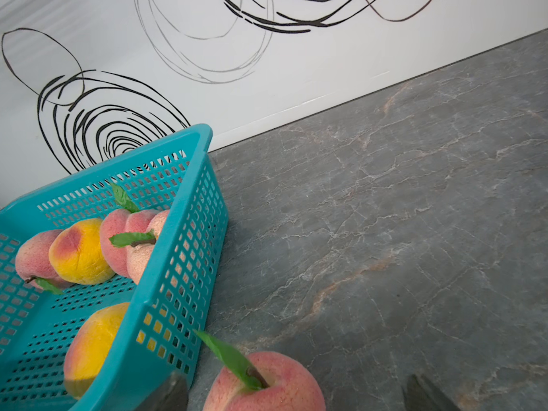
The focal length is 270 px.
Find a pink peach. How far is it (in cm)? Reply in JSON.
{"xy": [266, 400], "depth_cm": 13.8}
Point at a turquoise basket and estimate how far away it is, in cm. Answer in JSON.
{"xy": [100, 172], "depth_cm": 34.1}
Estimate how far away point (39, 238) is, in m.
0.35
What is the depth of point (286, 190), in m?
0.34
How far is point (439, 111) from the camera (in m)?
0.33
